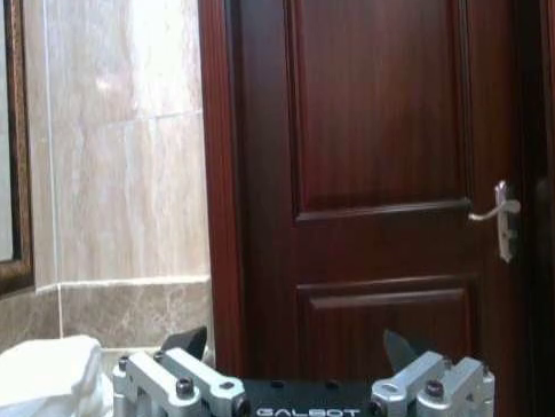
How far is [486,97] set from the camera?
0.87 meters

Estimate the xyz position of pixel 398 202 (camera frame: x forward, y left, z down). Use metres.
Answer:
(0.881, -0.286, -0.011)

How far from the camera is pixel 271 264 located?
2.951 feet

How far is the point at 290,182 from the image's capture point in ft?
2.95

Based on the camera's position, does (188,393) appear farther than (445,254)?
No

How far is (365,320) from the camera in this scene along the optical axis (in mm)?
883

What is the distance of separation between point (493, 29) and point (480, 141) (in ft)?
0.65

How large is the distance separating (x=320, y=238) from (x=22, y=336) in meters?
0.64

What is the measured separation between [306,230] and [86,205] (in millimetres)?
508

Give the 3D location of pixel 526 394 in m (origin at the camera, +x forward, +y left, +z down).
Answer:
(0.840, -0.568, 0.318)

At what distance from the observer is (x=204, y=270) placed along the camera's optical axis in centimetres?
81.2

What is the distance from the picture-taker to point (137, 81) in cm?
85.4

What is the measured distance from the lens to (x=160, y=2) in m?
0.86

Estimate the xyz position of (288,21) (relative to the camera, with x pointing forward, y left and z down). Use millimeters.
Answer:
(910, -27, -342)

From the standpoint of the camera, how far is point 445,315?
868 millimetres

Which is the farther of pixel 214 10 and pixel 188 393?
pixel 214 10

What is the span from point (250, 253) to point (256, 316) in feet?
0.39

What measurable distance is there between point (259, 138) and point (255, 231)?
6.73 inches

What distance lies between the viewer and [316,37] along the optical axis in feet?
2.97

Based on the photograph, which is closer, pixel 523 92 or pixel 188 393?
pixel 188 393

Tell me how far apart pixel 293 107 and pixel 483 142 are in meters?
0.45
